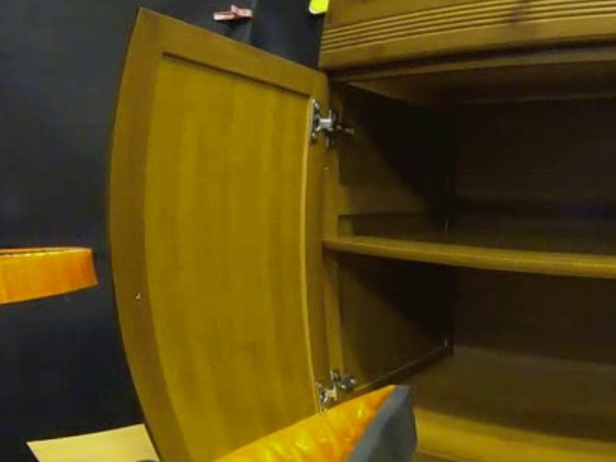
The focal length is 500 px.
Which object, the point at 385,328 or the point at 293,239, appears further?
the point at 385,328

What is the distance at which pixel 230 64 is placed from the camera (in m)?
0.481

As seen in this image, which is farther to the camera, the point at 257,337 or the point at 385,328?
the point at 385,328

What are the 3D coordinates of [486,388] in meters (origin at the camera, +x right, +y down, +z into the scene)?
(0.281, 0.317, 0.760)

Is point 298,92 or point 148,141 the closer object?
point 148,141

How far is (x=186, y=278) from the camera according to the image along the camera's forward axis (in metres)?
0.480

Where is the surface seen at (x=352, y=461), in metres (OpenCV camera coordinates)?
(0.005, 0.067, 0.114)

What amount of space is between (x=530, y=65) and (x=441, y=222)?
43.6 centimetres

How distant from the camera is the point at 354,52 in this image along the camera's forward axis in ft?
1.787

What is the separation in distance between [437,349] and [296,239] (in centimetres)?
44.1

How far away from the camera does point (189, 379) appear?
1.579 ft

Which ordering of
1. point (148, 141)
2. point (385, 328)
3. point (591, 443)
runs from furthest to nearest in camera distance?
point (385, 328) > point (591, 443) > point (148, 141)

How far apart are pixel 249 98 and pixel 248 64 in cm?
4.2

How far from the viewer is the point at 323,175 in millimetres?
604

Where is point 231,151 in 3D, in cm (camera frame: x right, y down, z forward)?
(-8.4, -8.9, 50.7)

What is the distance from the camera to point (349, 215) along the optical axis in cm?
64.8

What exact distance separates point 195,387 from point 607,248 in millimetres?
496

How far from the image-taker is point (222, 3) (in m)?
1.224

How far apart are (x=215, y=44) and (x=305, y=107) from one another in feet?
0.505

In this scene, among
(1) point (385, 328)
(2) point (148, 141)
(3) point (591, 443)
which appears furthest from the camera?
(1) point (385, 328)

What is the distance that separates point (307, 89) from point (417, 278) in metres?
0.414

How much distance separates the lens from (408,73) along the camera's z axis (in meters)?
0.514

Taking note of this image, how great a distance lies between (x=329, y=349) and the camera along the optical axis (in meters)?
0.645
